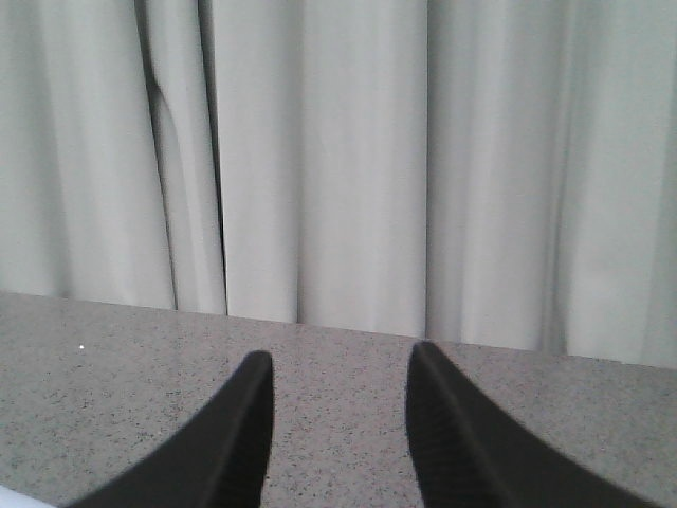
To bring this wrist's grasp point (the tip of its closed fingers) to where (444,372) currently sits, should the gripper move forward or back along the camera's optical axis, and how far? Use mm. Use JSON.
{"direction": "back", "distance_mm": 20}

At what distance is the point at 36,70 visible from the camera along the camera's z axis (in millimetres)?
673

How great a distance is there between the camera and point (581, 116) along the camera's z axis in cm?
55.8

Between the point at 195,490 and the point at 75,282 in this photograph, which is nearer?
the point at 195,490

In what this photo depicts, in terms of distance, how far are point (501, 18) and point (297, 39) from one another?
226 mm

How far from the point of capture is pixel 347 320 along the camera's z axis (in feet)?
2.21

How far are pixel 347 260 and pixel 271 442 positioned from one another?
1.827 ft

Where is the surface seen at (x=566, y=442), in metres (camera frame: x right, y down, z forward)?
(0.197, 0.176, 0.460)

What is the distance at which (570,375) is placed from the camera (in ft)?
1.86

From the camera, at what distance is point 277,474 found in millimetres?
413

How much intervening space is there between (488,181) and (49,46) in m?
0.57

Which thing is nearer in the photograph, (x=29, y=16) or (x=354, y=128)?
(x=354, y=128)

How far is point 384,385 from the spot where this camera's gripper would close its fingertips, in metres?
0.44

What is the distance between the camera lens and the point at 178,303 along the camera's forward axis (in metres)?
0.71

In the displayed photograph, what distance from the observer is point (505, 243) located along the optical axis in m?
0.59

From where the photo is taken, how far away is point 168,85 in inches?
24.72

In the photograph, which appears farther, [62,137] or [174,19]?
[62,137]

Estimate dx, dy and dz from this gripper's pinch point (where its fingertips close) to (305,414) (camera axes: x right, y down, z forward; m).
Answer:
(-0.036, 0.129, 0.372)

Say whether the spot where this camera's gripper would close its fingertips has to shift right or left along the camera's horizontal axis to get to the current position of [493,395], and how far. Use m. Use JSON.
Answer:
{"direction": "right", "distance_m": 0.152}

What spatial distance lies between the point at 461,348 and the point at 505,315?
6.4 centimetres

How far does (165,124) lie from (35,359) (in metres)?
0.31

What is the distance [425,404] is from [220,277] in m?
0.61

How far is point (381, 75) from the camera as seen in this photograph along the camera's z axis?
0.57 metres

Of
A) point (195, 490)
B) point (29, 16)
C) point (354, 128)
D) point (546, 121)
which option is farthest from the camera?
point (29, 16)

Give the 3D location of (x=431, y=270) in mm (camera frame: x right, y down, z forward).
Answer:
(108, 34, 633)

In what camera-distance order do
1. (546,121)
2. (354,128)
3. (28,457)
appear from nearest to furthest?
(28,457) → (546,121) → (354,128)

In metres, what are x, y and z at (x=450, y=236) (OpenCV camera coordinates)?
(0.128, -0.008, 0.617)
